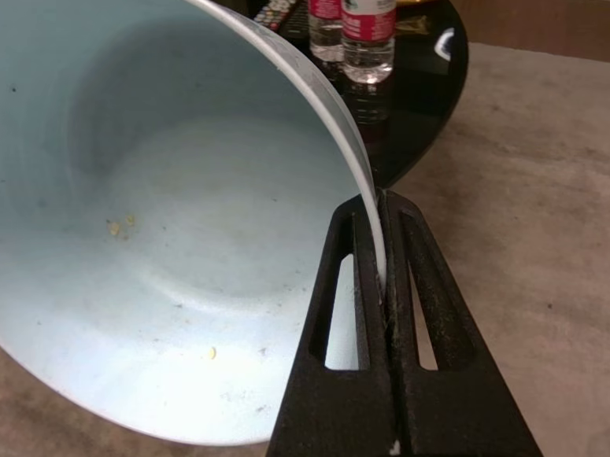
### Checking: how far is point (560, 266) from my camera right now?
977 millimetres

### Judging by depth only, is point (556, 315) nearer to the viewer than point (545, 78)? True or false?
True

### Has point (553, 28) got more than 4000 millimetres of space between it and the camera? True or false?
False

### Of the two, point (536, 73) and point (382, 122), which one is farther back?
Point (536, 73)

